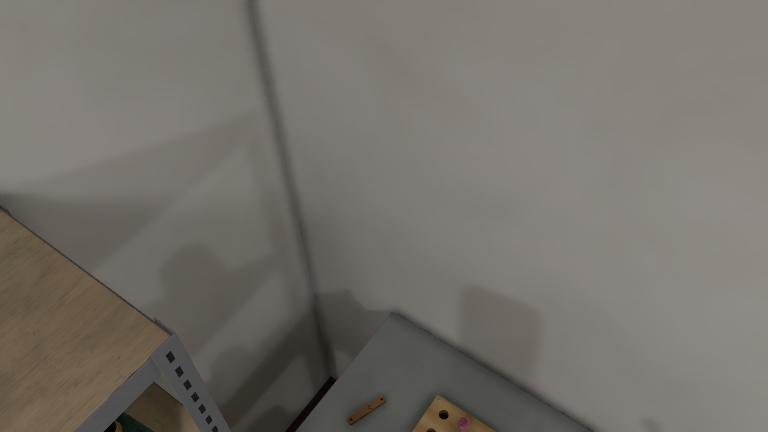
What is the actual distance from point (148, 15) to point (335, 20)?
29.5 cm

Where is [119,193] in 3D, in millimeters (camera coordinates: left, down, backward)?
(460, -39, -1124)

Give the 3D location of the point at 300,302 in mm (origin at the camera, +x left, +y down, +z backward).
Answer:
(245, 254, -1894)

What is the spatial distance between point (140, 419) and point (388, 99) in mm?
689

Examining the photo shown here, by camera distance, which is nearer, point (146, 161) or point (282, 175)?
point (146, 161)

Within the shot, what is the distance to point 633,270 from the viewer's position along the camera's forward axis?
1.04 metres

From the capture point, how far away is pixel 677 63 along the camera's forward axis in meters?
0.76

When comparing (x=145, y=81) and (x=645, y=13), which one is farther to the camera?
(x=145, y=81)

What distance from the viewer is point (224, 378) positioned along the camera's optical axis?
5.641ft

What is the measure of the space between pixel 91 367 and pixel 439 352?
38.90 inches

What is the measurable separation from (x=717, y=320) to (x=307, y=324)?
1.26 meters

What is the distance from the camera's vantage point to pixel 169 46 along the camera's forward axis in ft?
3.52

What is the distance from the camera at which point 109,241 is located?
1.16 m

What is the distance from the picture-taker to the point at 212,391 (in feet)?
5.57

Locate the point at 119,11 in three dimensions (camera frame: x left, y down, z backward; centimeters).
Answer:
(39.5, -30.6, -96.5)

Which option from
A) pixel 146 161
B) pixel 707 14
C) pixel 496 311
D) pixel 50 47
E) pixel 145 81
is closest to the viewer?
pixel 707 14

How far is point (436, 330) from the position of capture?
1.60 metres

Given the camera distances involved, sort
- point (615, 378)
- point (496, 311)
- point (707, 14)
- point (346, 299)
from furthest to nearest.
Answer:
point (346, 299) → point (496, 311) → point (615, 378) → point (707, 14)

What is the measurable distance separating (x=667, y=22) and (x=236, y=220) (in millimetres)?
992

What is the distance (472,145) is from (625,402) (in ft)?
2.11

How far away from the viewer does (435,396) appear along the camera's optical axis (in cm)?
152.0

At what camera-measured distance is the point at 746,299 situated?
36.95 inches

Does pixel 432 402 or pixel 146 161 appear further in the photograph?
pixel 432 402
